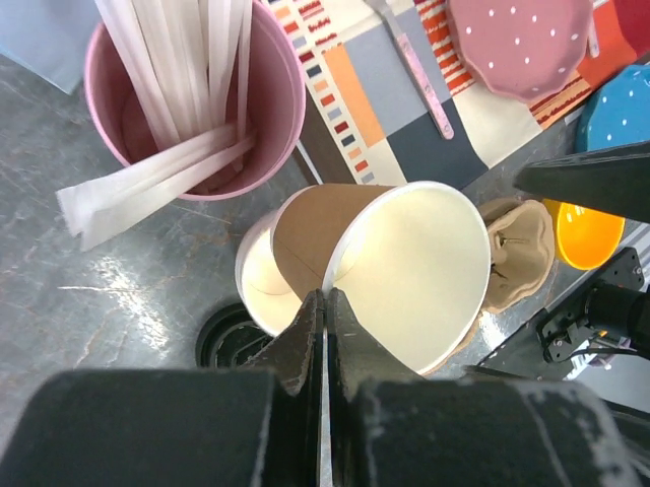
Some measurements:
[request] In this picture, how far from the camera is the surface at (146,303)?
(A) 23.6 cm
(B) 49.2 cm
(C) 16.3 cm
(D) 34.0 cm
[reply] D
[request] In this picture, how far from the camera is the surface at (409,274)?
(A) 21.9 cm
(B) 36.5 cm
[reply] A
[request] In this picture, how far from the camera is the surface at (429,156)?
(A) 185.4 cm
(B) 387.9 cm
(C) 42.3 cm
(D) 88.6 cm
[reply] C
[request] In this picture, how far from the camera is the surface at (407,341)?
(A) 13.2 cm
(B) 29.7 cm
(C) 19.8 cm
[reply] C
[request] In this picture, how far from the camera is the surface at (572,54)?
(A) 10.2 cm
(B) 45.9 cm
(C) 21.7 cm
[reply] B
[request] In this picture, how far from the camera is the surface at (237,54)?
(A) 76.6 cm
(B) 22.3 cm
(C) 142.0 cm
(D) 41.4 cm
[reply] B
